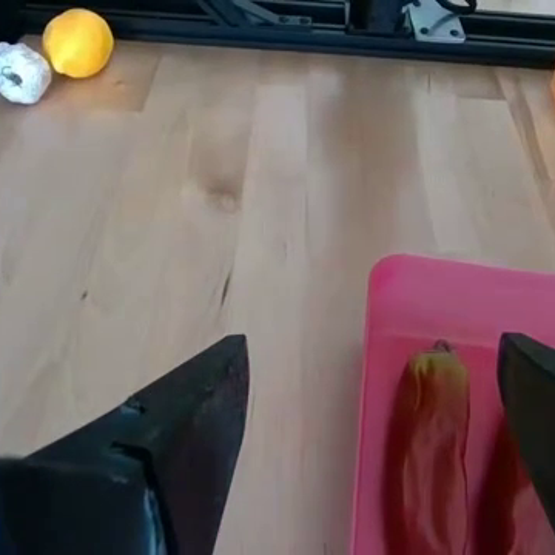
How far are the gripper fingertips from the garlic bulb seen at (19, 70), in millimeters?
That's about 427 millimeters.
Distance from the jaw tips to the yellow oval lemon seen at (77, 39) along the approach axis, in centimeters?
It's 36.9 centimeters.
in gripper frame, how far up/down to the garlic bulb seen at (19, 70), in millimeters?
It's 70 millimeters up in the gripper's frame.
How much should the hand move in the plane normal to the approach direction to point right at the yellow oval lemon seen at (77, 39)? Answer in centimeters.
Shift 21.7 centimeters left and 9.5 centimeters up.
